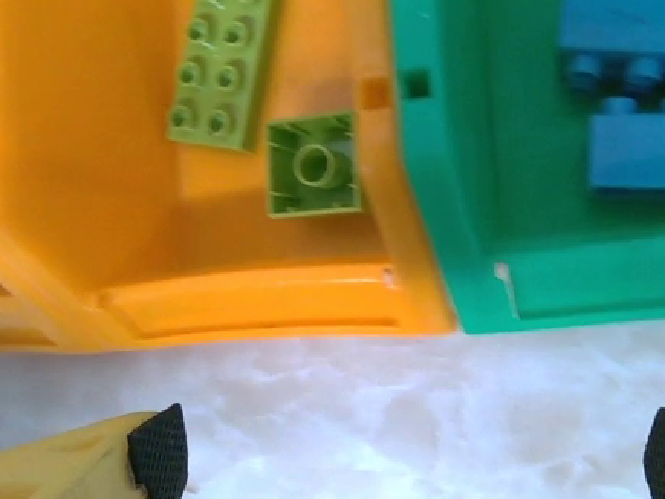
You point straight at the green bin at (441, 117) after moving 0.6 cm to the right and 3.6 cm up.
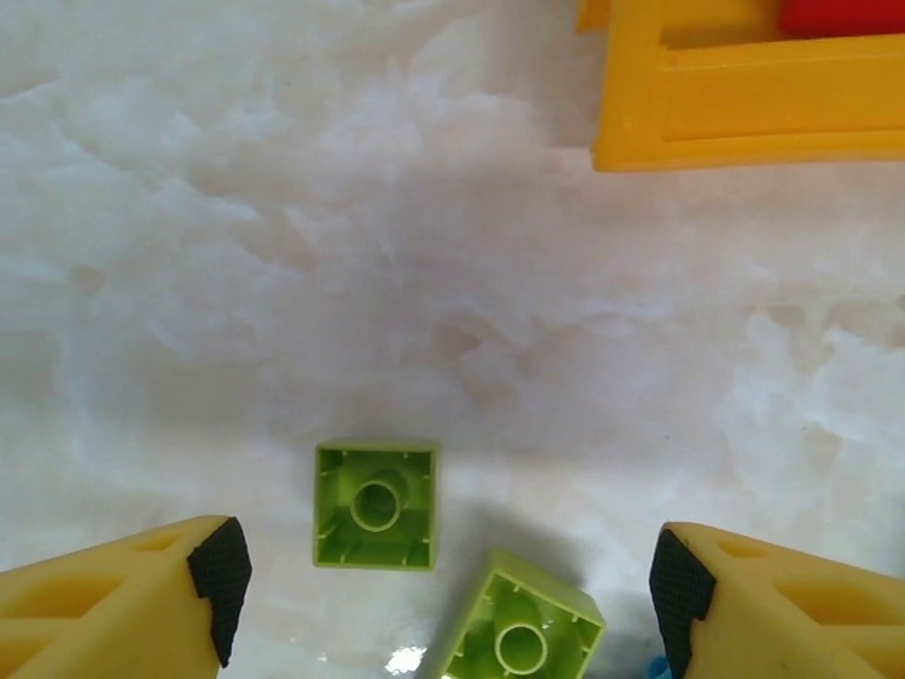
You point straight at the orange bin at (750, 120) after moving 7.4 cm to the right and 6.2 cm up.
